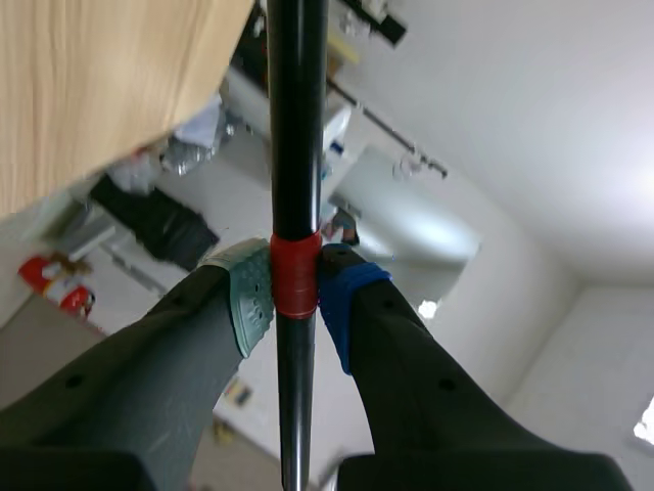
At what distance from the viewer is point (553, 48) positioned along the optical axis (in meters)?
1.323

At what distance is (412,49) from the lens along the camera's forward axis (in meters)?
1.777

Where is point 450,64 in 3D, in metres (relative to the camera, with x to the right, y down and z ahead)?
(0.501, -0.764, 1.703)

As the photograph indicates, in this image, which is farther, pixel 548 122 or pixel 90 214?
pixel 90 214

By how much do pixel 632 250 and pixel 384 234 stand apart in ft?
4.097

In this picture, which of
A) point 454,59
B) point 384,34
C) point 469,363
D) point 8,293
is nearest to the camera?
point 384,34

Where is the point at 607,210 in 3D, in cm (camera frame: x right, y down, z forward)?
(125.0, -15.0, 179.9)

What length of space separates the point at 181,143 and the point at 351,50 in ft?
3.209

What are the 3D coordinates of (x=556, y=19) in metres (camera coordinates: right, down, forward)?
(0.702, -0.702, 1.239)

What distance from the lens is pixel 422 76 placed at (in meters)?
1.877

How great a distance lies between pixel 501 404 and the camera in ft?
7.886

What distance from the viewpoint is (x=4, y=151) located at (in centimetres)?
25.4

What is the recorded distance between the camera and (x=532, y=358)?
2.447m

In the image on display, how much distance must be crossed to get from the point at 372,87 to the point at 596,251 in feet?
4.960

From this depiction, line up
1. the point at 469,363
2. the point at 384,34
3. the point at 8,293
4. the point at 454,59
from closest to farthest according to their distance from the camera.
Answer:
1. the point at 384,34
2. the point at 454,59
3. the point at 8,293
4. the point at 469,363

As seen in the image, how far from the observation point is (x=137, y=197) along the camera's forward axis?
1999 millimetres

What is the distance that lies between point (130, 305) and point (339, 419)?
1366mm

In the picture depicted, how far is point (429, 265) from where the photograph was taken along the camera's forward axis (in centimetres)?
242.9

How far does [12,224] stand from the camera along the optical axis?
5.264 feet

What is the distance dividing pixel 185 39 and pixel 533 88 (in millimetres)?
1528

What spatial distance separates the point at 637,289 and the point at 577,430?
0.832 m

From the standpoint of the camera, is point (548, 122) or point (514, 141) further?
point (514, 141)

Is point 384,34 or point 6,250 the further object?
point 6,250
